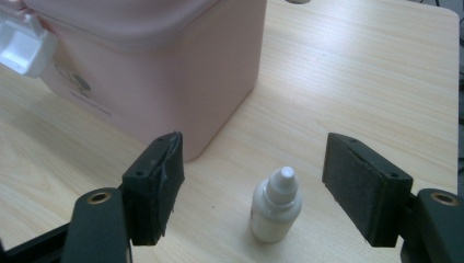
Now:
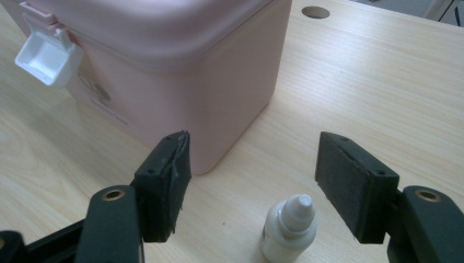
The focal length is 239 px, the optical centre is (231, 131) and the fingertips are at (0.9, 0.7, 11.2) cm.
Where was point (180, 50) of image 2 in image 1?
[155, 28]
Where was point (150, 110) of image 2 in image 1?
[131, 96]
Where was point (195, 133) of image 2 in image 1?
[179, 118]
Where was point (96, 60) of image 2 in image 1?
[72, 47]
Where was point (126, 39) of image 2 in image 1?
[98, 20]
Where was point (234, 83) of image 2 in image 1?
[215, 66]
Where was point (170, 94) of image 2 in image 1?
[149, 77]
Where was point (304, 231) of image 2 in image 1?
[289, 204]
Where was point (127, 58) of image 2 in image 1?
[101, 40]
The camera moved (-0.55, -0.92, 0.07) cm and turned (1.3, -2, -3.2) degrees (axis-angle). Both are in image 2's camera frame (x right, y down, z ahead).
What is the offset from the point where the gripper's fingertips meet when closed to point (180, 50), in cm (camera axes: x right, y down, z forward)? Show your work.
In image 1: (155, 28)
Lens distortion: small
Without the rotation = (155, 28) rotated by (-1.3, 2, 3.2) degrees = (170, 32)
Parallax in y = 32 - 50 = -18 px
Pixels from centre = 32 - 131 = -99 px
Depth = (focal length × move down - pixels from centre × move ahead) / parallax = (239 × (-0.92) - (-99) × 0.07) / (-18) = (-219.88 - (-6.93)) / (-18) = -212.95 / (-18) = 11.8 cm
Right of the camera = (x - centre x) × depth / focal length = (180 - 231) × 11.8 / 239 = -2.5 cm
Down from the camera = (y - centre y) × depth / focal length = (50 - 131) × 11.8 / 239 = -4.0 cm
Offset = (right, down, depth) - fingertips = (-2.5, -4.0, 11.8) - (0.9, 0.7, 11.2) = (-3.4, -4.7, 0.6) cm
Is that point where the fingertips would close? no
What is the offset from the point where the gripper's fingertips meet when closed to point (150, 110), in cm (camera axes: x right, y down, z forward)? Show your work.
In image 1: (131, 96)
Lens distortion: small
Without the rotation = (131, 96) rotated by (-1.3, 2, 3.2) degrees = (143, 97)
Parallax in y = 97 - 110 = -13 px
Pixels from centre = 97 - 131 = -34 px
Depth = (focal length × move down - pixels from centre × move ahead) / parallax = (239 × (-0.92) - (-34) × 0.07) / (-13) = (-219.88 - (-2.38)) / (-13) = -217.5 / (-13) = 16.7 cm
Right of the camera = (x - centre x) × depth / focal length = (150 - 231) × 16.7 / 239 = -5.7 cm
Down from the camera = (y - centre y) × depth / focal length = (110 - 131) × 16.7 / 239 = -1.5 cm
Offset = (right, down, depth) - fingertips = (-5.7, -1.5, 16.7) - (0.9, 0.7, 11.2) = (-6.6, -2.2, 5.5) cm
Is that point where the fingertips would close? no
